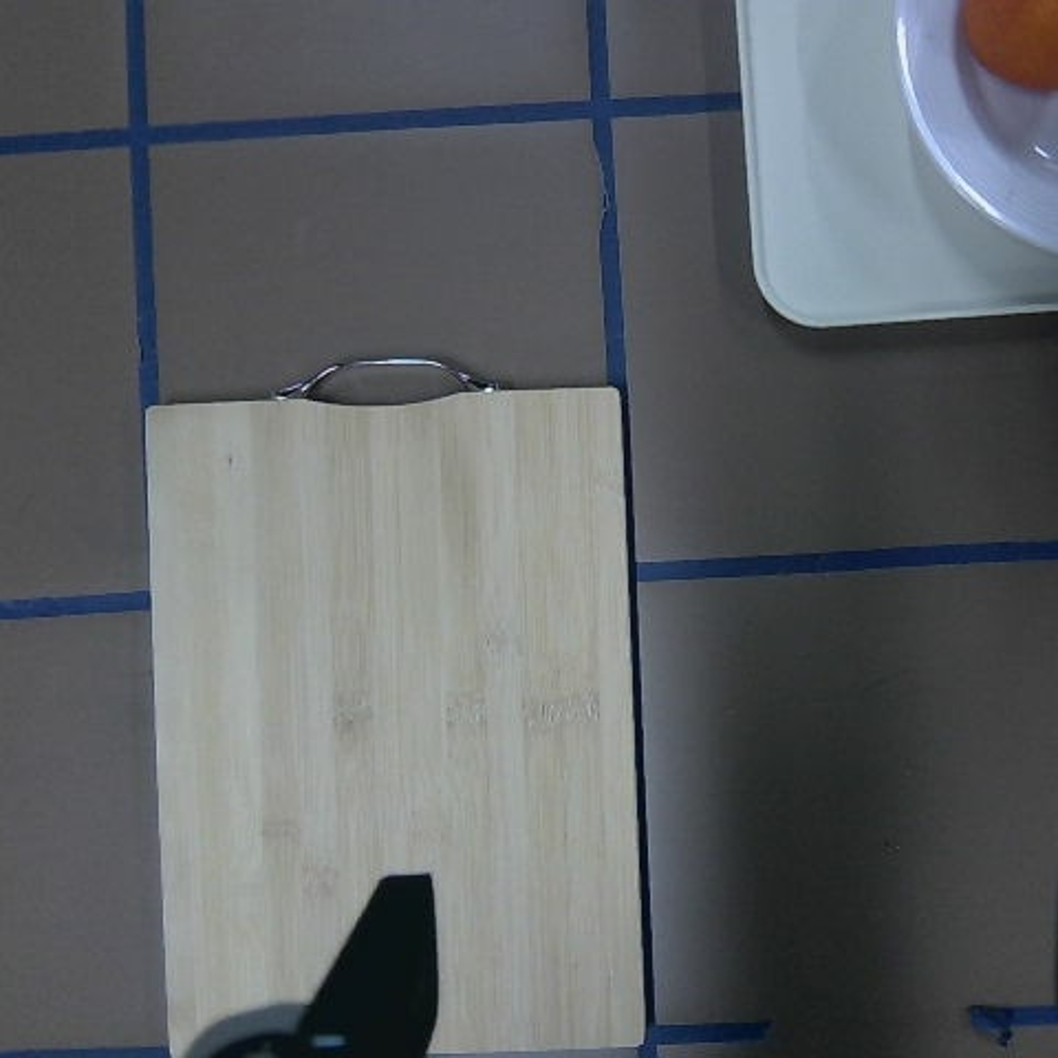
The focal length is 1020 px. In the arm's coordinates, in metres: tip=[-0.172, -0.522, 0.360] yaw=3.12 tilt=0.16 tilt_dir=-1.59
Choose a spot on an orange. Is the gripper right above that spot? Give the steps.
Orange: pixel (1045, 45)
Where the gripper would land: (691, 676)
Offset right in the picture ≈ 0.169 m
Offset up in the picture ≈ 0.291 m
Picture right, in the arm's axes = (cos(yaw), sin(yaw)) = (cos(3.12), sin(3.12)) = (-1.000, 0.022)
Picture up, in the arm's axes = (-sin(yaw), cos(yaw)) = (-0.022, -1.000)
Move = offset right * picture right + offset up * picture up = 0.169 * (-1.000, 0.022) + 0.291 * (-0.022, -1.000) = (-0.175, -0.287) m
Goal = tip + move = (-0.172, -0.522) + (-0.175, -0.287) = (-0.347, -0.809) m
Distance to move = sqrt((-0.175)^2 + (-0.287)^2) = 0.336 m
Lined up (within 0.02 m)? 0.336 >= 0.02, so no
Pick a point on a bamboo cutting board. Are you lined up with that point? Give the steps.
Bamboo cutting board: pixel (395, 671)
Where the gripper would land: (691, 676)
Offset right in the picture ≈ -0.150 m
Offset up in the picture ≈ 0.007 m
Picture right, in the arm's axes = (cos(yaw), sin(yaw)) = (cos(3.12), sin(3.12)) = (-1.000, 0.022)
Picture up, in the arm's axes = (-sin(yaw), cos(yaw)) = (-0.022, -1.000)
Move = offset right * picture right + offset up * picture up = -0.150 * (-1.000, 0.022) + 0.007 * (-0.022, -1.000) = (0.150, -0.010) m
Goal = tip + move = (-0.172, -0.522) + (0.150, -0.010) = (-0.022, -0.532) m
Distance to move = sqrt(0.150^2 + (-0.010)^2) = 0.150 m
Lined up (within 0.02 m)? 0.150 >= 0.02, so no
